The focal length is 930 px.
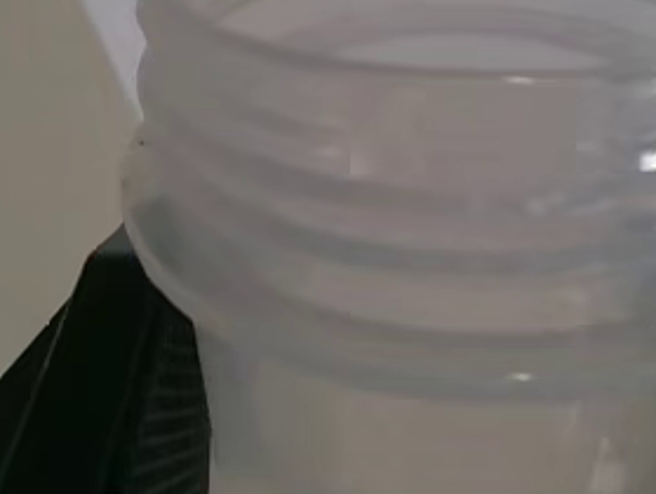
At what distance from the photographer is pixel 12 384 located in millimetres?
67

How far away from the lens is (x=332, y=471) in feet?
0.25

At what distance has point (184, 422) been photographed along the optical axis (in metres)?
0.07

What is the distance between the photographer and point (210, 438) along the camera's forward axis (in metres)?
0.08

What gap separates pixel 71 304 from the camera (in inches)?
2.76

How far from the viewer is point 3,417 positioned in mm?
65

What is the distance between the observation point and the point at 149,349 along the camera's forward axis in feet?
0.22
